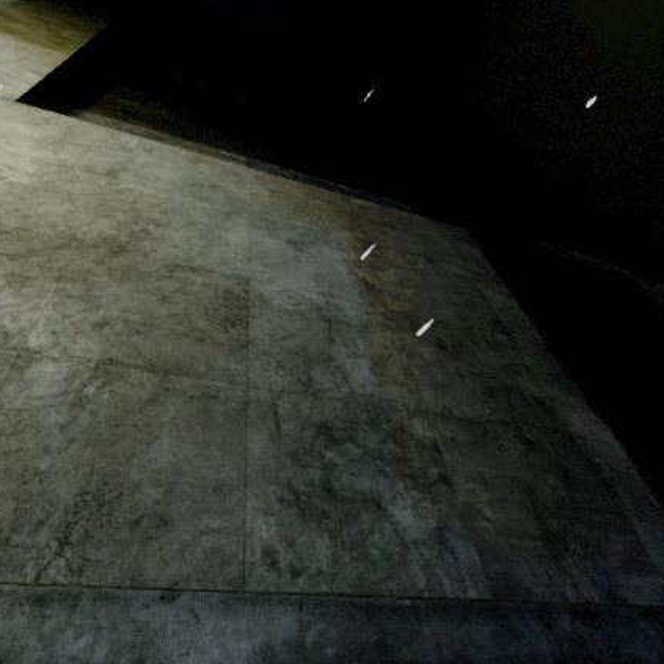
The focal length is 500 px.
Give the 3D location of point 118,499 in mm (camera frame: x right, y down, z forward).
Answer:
(-961, 758, 2248)

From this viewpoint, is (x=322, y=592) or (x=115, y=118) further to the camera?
(x=115, y=118)

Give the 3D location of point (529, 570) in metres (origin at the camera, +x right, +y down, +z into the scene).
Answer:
(1.07, 1.29, 2.68)

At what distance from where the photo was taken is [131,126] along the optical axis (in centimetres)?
762

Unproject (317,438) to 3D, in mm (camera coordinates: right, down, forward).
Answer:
(-82, 629, 2937)

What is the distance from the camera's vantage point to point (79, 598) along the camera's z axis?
187 centimetres

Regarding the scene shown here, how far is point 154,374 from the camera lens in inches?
115

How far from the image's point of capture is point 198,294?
145 inches

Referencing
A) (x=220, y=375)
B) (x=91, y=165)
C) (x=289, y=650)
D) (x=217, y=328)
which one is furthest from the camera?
(x=91, y=165)

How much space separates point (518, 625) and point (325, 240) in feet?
12.2

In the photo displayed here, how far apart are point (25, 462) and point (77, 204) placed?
256 centimetres

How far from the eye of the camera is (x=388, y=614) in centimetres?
221

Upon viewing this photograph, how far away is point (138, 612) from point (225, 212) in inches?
147

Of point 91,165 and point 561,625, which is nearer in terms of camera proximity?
point 561,625

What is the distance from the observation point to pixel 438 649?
7.07 feet

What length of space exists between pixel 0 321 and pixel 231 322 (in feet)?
4.46

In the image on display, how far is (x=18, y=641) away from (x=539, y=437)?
3260 mm

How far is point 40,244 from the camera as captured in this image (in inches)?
139

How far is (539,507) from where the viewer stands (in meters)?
3.08

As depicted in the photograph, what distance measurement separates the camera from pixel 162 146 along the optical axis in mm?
5658

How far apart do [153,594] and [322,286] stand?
113 inches

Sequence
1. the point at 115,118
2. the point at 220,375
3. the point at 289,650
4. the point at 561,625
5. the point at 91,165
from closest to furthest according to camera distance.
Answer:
the point at 289,650 → the point at 561,625 → the point at 220,375 → the point at 91,165 → the point at 115,118

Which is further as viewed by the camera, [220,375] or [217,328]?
[217,328]
